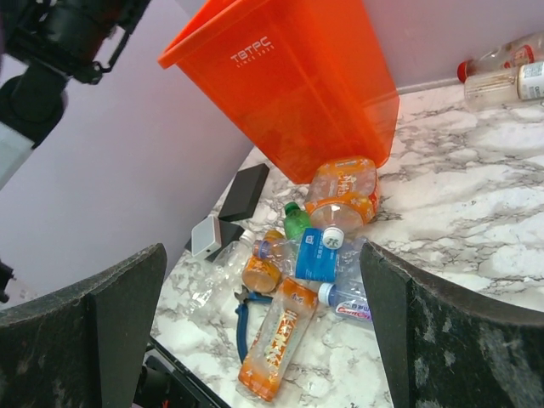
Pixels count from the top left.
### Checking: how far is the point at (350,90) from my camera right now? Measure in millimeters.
about 536 millimeters

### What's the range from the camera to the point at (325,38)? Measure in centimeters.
about 48.0 centimeters

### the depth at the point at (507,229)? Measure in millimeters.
about 432 millimeters

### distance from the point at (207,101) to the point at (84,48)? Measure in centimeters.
about 60.6 centimeters

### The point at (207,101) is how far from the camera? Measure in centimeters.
about 95.4 centimeters

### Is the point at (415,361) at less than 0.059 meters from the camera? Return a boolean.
false

